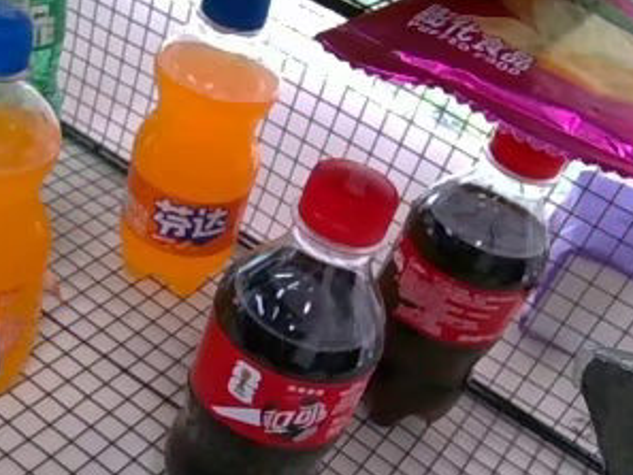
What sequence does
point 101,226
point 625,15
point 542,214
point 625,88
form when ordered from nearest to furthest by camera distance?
1. point 625,88
2. point 625,15
3. point 542,214
4. point 101,226

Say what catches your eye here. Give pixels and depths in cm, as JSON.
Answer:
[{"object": "cola bottle", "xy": [280, 352], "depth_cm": 27.2}]

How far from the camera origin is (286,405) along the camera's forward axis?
278mm

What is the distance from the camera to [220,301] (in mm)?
284

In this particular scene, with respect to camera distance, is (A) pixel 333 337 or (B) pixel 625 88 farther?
(A) pixel 333 337

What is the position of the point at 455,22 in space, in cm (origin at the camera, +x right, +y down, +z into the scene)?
(3.1, -4.9, 20.8)

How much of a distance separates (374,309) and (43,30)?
271 millimetres

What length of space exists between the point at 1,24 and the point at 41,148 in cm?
4.3

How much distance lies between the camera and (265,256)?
11.16 inches

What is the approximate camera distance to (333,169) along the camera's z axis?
0.271 meters

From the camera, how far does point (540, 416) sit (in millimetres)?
460

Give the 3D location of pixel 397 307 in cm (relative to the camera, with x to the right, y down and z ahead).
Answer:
(3.5, 3.2, 38.3)

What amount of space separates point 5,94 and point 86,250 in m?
0.184

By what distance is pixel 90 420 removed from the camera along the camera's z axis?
357 millimetres

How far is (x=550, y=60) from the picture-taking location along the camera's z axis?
8.29 inches

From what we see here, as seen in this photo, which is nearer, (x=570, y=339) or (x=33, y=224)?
(x=33, y=224)

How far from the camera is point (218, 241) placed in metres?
0.424

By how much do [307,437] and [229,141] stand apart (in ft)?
0.500
